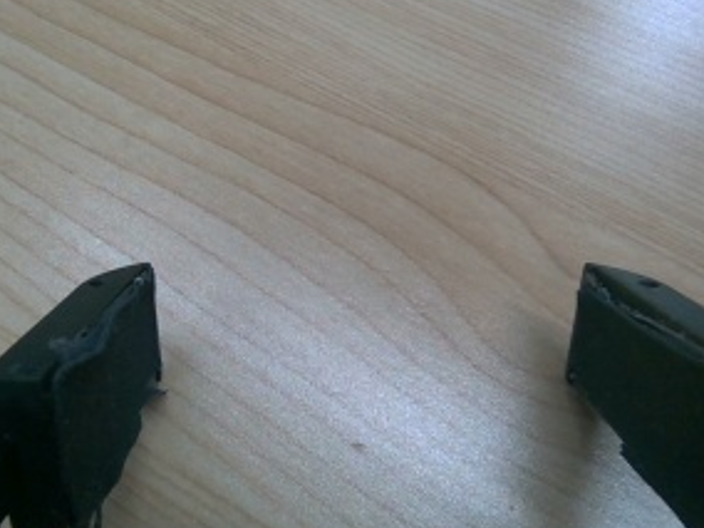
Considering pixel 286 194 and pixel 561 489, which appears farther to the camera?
pixel 286 194

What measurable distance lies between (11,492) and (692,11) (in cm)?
20.0

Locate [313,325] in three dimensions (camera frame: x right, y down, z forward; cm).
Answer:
(-0.8, 1.3, 10.9)

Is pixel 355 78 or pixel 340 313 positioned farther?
pixel 355 78

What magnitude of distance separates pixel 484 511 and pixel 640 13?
14.6 cm

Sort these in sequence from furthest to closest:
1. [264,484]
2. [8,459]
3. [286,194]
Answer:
[286,194]
[264,484]
[8,459]

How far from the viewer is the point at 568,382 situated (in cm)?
10.7

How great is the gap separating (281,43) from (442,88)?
0.045 metres

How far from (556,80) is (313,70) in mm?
64

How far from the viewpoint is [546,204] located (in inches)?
5.00

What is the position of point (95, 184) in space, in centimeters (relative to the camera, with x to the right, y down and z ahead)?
(-5.9, -1.8, 12.1)

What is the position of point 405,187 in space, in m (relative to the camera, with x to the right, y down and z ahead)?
(0.012, -0.018, 0.126)

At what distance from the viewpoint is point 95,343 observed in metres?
0.066

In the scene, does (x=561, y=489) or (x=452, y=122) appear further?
(x=452, y=122)

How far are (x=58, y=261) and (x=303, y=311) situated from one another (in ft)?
0.177

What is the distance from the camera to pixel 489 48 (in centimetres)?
15.0

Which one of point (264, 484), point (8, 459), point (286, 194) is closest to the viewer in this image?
point (8, 459)

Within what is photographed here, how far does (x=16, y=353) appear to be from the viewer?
6.0 cm

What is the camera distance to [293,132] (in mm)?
132

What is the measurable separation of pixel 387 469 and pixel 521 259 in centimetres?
5.4

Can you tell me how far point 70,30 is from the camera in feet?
0.471

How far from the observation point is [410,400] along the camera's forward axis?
10.3 centimetres

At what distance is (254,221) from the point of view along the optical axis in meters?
0.119
